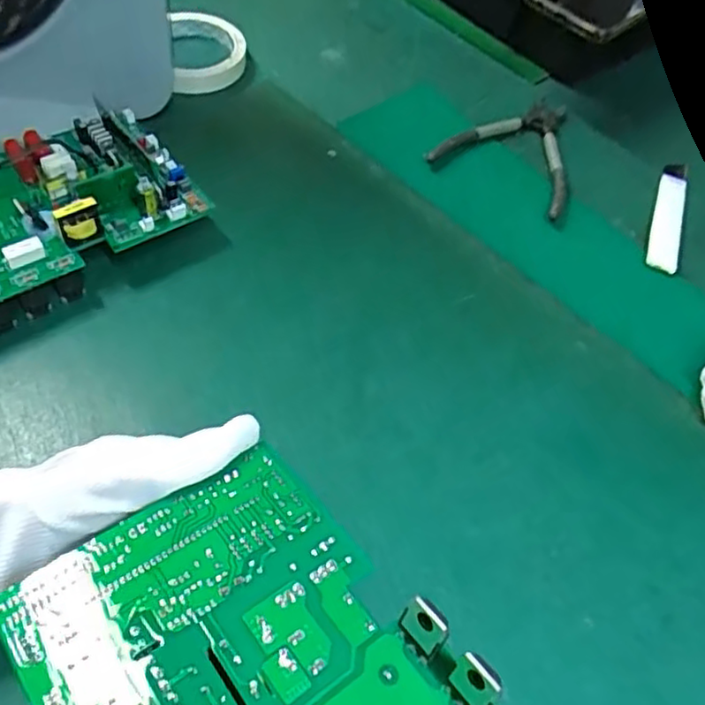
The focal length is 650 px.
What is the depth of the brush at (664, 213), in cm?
51.3
